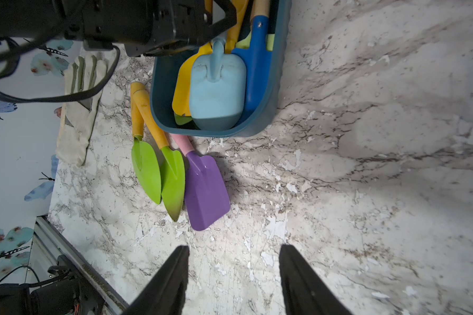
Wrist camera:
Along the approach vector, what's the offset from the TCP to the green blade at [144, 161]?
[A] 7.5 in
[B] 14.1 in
A
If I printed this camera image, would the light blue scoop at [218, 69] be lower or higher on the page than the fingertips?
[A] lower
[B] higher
B
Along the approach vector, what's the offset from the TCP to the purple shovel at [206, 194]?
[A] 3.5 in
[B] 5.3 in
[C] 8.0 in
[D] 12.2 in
B
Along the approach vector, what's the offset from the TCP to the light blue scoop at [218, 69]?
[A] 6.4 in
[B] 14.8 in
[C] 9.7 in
A
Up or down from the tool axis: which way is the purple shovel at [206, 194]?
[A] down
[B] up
A
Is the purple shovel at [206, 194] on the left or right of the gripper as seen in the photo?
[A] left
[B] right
A
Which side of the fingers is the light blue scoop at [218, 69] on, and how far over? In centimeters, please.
left by 1.4 cm
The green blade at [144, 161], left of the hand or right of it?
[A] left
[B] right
A
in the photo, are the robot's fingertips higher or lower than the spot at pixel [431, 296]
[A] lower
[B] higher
B
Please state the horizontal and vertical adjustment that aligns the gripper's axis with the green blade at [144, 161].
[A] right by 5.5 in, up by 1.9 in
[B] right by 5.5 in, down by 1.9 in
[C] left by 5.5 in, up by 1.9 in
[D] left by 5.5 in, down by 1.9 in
D
